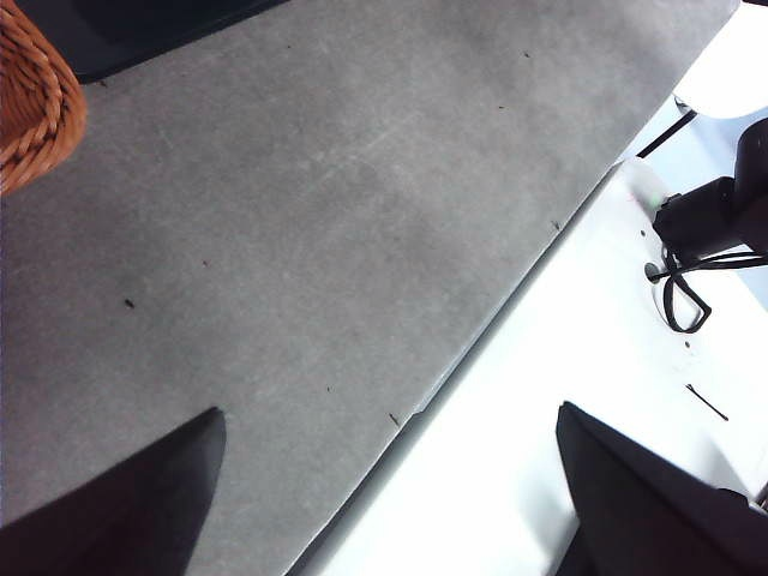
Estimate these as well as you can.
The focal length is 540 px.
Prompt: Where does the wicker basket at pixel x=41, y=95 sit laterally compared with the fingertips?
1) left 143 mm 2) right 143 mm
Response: 1

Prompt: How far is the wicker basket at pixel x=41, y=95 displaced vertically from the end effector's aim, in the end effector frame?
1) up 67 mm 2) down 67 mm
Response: 1

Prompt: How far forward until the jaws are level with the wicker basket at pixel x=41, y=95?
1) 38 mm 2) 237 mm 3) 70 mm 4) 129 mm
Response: 4

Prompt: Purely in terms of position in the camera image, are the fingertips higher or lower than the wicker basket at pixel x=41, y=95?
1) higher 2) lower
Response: 2

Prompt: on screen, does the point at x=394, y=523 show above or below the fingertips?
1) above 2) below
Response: 2

